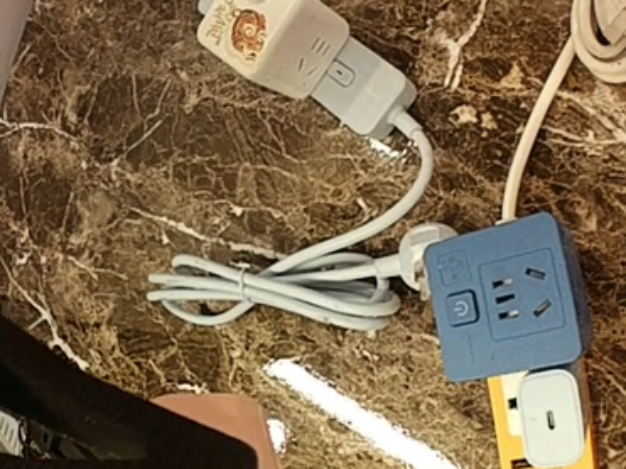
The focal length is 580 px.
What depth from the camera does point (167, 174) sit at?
436mm

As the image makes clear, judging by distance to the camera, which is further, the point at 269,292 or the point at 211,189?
the point at 211,189

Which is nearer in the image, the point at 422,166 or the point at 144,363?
the point at 422,166

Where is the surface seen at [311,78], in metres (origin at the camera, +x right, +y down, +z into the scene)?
(0.001, -0.091, 0.330)

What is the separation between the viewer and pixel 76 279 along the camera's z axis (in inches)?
19.13

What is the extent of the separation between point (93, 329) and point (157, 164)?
0.516ft

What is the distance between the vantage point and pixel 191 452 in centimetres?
7.7

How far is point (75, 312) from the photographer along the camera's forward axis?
0.485 meters

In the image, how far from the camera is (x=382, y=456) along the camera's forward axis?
13.33 inches

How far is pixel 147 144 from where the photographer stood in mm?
450

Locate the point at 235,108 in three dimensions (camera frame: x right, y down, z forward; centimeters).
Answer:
(-5.4, -9.0, 40.7)

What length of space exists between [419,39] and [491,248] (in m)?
0.168

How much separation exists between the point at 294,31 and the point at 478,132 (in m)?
0.118

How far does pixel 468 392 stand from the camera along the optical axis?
316 mm

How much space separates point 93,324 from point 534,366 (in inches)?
14.94

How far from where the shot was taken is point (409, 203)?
0.306 meters

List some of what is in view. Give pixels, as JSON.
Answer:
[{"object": "beige cord", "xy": [604, 26]}]
